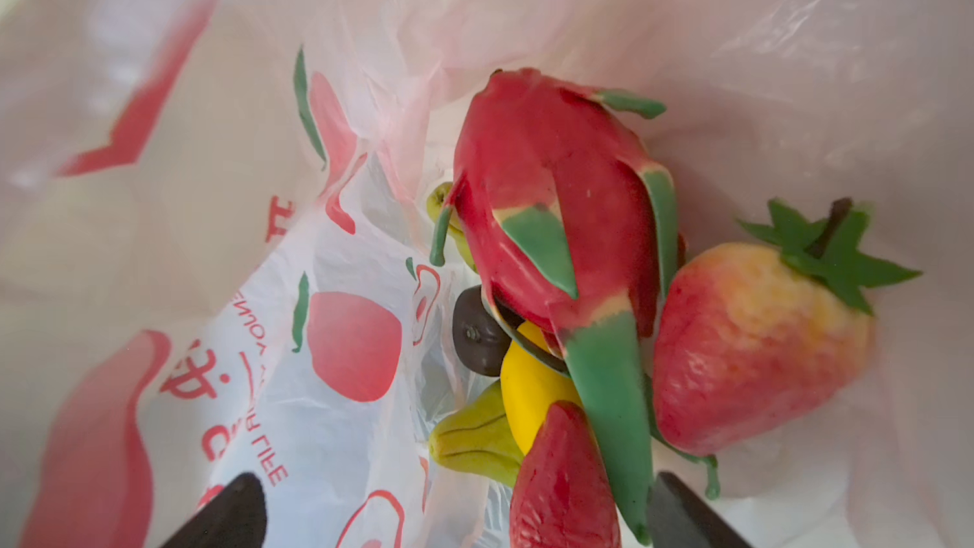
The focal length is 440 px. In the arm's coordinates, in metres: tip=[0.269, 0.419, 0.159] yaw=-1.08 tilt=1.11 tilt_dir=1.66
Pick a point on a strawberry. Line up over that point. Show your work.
Strawberry: at (761, 342)
Going straight down, the gripper lands at: (708, 399)
Error right in the image ≈ 0.014 m
Error up in the image ≈ 0.021 m
Image right, in the arm's axes = (cos(yaw), sin(yaw)) = (cos(-1.08), sin(-1.08)) = (0.471, -0.882)
Image up, in the arm's axes = (-sin(yaw), cos(yaw)) = (0.882, 0.471)
Move = error right · image right + error up · image up = 0.014 · (0.471, -0.882) + 0.021 · (0.882, 0.471) = (0.025, -0.002) m
Target = tip + move = (0.269, 0.419) + (0.025, -0.002) = (0.294, 0.417) m
Length of the move = √(0.025² + (-0.002)²) = 0.025 m
Lined up before the move (within 0.02 m)? 0.025 ≥ 0.02, so no
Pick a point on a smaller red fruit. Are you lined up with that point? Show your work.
Smaller red fruit: at (565, 517)
Going straight down, the gripper lands at: (708, 399)
Error right in the image ≈ -0.036 m
Error up in the image ≈ -0.053 m
Image right, in the arm's axes = (cos(yaw), sin(yaw)) = (cos(-1.08), sin(-1.08)) = (0.471, -0.882)
Image up, in the arm's axes = (-sin(yaw), cos(yaw)) = (0.882, 0.471)
Move = error right · image right + error up · image up = -0.036 · (0.471, -0.882) + (-0.053) · (0.882, 0.471) = (-0.064, 0.007) m
Target = tip + move = (0.269, 0.419) + (-0.064, 0.007) = (0.205, 0.426) m
Length of the move = √((-0.064)² + 0.007²) = 0.064 m
Lined up (within 0.02 m)? 0.064 ≥ 0.02, so no
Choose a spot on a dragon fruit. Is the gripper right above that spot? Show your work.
Dragon fruit: at (552, 193)
Going straight down, the gripper lands at: (708, 399)
Error right in the image ≈ -0.050 m
Error up in the image ≈ 0.062 m
Image right, in the arm's axes = (cos(yaw), sin(yaw)) = (cos(-1.08), sin(-1.08)) = (0.471, -0.882)
Image up, in the arm's axes = (-sin(yaw), cos(yaw)) = (0.882, 0.471)
Move = error right · image right + error up · image up = -0.050 · (0.471, -0.882) + 0.062 · (0.882, 0.471) = (0.031, 0.073) m
Target = tip + move = (0.269, 0.419) + (0.031, 0.073) = (0.300, 0.492) m
Length of the move = √(0.031² + 0.073²) = 0.079 m
Lined up (within 0.02 m)? 0.079 ≥ 0.02, so no
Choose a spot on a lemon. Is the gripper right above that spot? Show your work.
Lemon: at (532, 392)
Going straight down, the gripper lands at: (708, 399)
Error right in the image ≈ -0.093 m
Error up in the image ≈ -0.034 m
Image right, in the arm's axes = (cos(yaw), sin(yaw)) = (cos(-1.08), sin(-1.08)) = (0.471, -0.882)
Image up, in the arm's axes = (-sin(yaw), cos(yaw)) = (0.882, 0.471)
Move = error right · image right + error up · image up = -0.093 · (0.471, -0.882) + (-0.034) · (0.882, 0.471) = (-0.074, 0.066) m
Target = tip + move = (0.269, 0.419) + (-0.074, 0.066) = (0.195, 0.485) m
Length of the move = √((-0.074)² + 0.066²) = 0.099 m
Lined up (within 0.02 m)? 0.099 ≥ 0.02, so no
